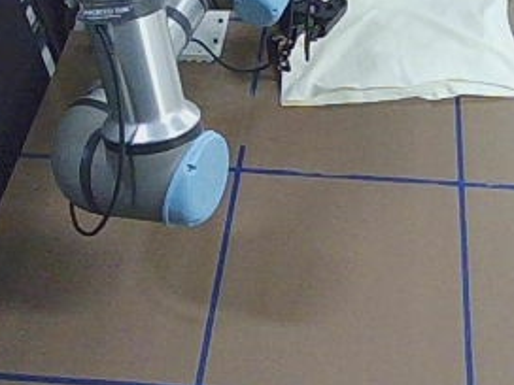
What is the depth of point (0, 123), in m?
1.278
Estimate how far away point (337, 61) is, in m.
1.396
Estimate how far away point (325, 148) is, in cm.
128.7
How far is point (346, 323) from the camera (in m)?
1.085
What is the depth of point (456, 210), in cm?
120.5
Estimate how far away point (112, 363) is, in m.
1.047
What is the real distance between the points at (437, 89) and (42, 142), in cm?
74.6
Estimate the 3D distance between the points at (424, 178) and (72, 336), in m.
0.638
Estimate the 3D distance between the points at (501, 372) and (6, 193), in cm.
89.5
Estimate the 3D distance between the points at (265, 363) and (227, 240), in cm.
22.5
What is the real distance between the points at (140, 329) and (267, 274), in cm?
21.3
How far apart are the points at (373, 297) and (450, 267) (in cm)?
14.0
